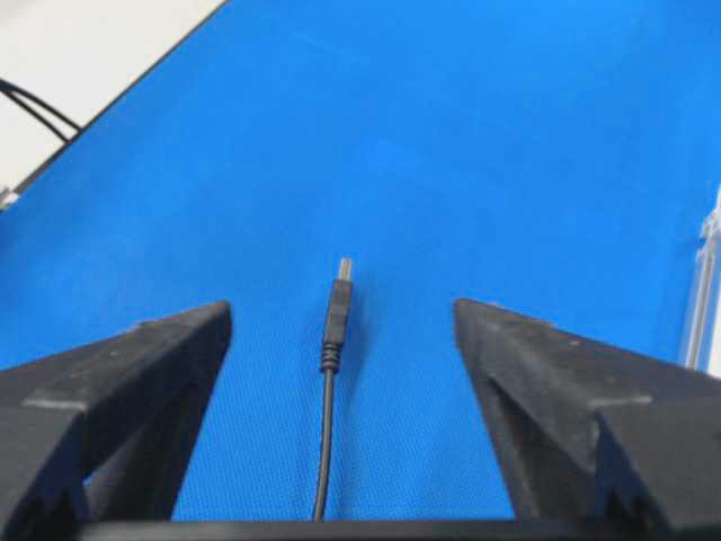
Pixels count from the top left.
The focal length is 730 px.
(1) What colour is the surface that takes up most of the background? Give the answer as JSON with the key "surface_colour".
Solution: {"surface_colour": "blue"}
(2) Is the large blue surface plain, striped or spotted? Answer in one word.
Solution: Plain
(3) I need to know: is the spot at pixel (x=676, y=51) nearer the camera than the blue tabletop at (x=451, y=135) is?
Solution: No.
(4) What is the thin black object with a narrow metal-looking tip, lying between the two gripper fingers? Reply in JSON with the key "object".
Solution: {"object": "cable with a connector or probe at its end"}
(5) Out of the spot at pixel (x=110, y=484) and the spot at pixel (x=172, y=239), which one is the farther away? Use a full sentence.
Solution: For the spot at pixel (x=110, y=484) versus the spot at pixel (x=172, y=239), the deeper object is the spot at pixel (x=172, y=239).
